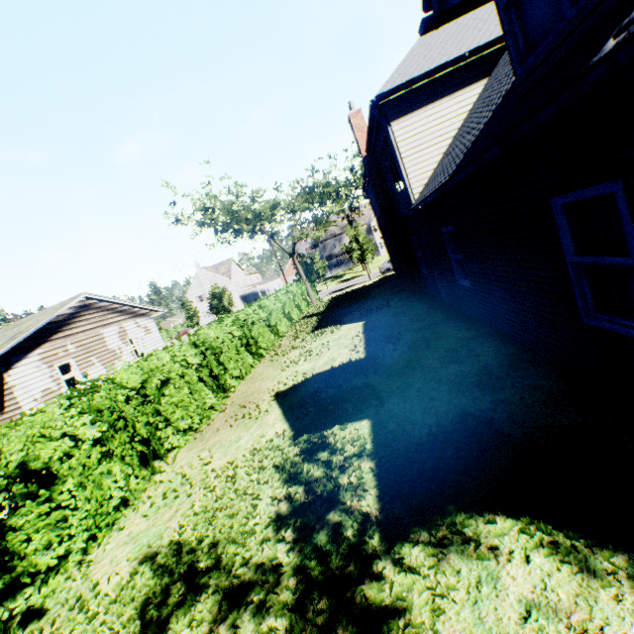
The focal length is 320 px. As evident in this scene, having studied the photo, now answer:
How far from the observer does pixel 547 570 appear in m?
2.39

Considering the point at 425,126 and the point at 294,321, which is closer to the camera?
the point at 425,126

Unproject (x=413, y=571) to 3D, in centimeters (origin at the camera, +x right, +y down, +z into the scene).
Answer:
(86, 226, 281)

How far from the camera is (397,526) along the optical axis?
11.2 feet

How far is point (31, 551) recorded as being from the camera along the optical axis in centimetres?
454

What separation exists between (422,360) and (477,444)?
3.31 metres

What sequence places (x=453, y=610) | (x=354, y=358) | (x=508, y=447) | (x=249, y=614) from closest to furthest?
(x=453, y=610) → (x=249, y=614) → (x=508, y=447) → (x=354, y=358)

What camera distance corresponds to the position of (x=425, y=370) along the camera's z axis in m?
6.74

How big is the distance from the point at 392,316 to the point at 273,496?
8.87m

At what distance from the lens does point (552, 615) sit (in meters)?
2.11

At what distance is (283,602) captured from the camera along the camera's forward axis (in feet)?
10.00

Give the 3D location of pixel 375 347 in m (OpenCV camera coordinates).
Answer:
(1.80, 0.92, 9.67)

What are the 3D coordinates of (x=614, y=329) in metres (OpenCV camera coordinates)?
(3.27, 0.14, 3.48)

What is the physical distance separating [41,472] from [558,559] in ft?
22.6

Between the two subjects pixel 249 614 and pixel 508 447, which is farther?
pixel 508 447

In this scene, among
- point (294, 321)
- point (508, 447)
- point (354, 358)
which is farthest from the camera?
point (294, 321)

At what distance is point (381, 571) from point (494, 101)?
24.4 feet

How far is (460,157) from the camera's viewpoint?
20.1 feet

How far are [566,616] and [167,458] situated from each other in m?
7.85

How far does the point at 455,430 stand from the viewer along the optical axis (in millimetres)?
4531

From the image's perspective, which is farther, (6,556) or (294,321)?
(294,321)

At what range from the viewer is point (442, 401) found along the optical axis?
539cm

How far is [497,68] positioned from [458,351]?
7.69 meters
